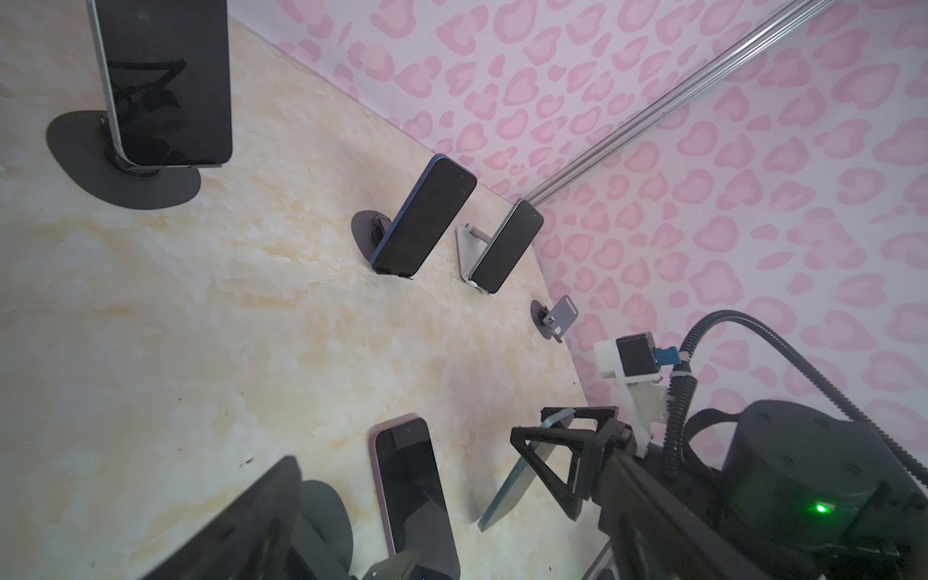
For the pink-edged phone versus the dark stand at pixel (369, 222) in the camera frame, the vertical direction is down.
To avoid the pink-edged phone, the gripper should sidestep right.
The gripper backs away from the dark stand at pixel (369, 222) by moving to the right.
